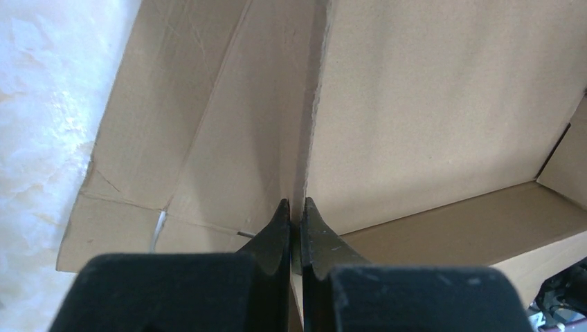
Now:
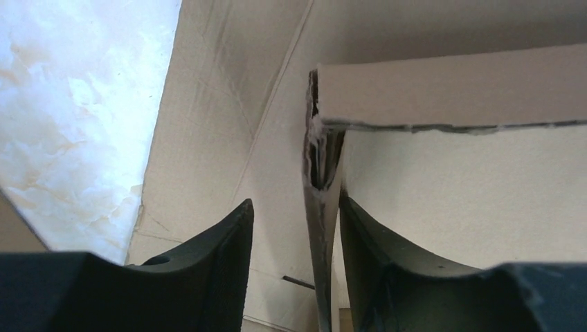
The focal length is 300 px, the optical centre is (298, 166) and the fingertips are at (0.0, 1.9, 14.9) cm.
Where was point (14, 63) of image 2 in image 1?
out of view
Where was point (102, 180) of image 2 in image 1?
[41, 139]
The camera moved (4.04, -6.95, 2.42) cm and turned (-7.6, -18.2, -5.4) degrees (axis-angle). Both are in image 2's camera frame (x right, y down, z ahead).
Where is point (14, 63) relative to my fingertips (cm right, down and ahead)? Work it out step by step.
In image 1: out of view, so can't triangulate
Depth by eye ~ 17.3 cm
Right of the camera ~ -16.6 cm
Down from the camera ~ -6.0 cm
Offset = (right, down, depth) - fingertips = (-16.6, -6.0, 17.3) - (0.0, 1.9, 14.9) = (-16.6, -7.9, 2.4) cm
Would closing now pinch that exact spot? no
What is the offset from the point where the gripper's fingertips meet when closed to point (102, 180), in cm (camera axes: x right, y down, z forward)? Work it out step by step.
In image 1: (41, 139)
Lens distortion: small
Without the rotation = (41, 139) rotated by (7.6, 18.2, 5.4) degrees = (175, 90)
Parallax in y = 90 - 180 = -90 px
Pixels from centre = 90 - 166 = -76 px
Depth = (focal length * move down - pixels from centre * move ahead) / parallax = (300 * (-6.95) - (-76) * 2.42) / (-90) = (-2085 - (-183.92)) / (-90) = -1901.08 / (-90) = 21.1 cm
Right of the camera ~ -13.9 cm
Down from the camera ~ 1.1 cm
Offset = (right, down, depth) - fingertips = (-13.9, 1.1, 21.1) - (0.0, 1.9, 14.9) = (-13.9, -0.8, 6.2) cm
Would closing now pinch that exact spot? no
